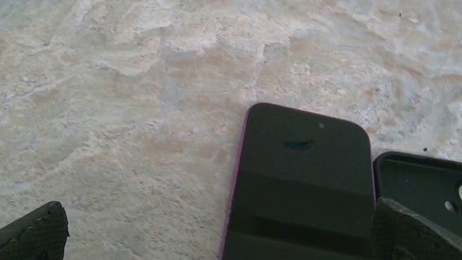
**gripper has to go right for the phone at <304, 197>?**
Yes

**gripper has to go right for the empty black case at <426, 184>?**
Yes

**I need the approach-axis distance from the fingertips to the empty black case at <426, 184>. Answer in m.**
0.062 m

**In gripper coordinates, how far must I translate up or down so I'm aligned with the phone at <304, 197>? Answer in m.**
Down by 0.035 m

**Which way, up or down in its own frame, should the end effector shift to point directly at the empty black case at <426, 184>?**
Down

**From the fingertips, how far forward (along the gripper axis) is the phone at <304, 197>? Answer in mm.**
47 mm

